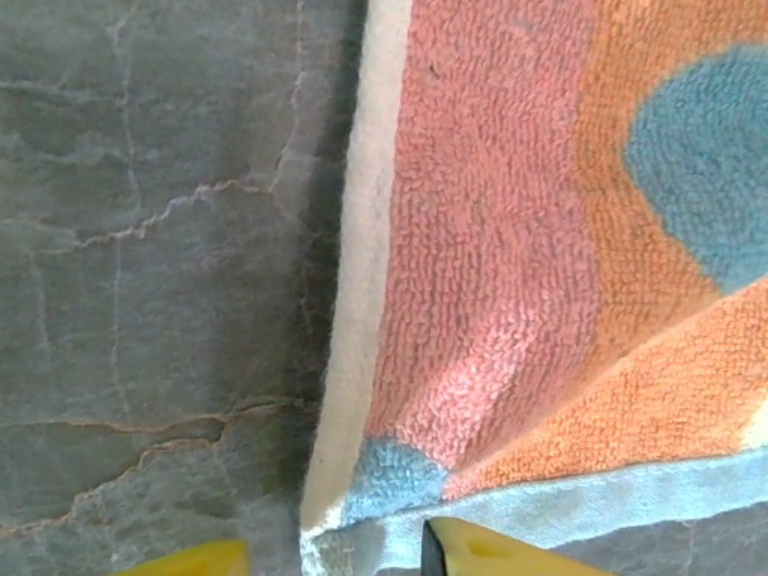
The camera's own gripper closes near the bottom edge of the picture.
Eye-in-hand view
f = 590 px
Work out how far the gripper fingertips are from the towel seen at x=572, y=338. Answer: 50 mm
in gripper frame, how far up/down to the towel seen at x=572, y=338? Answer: up 31 mm
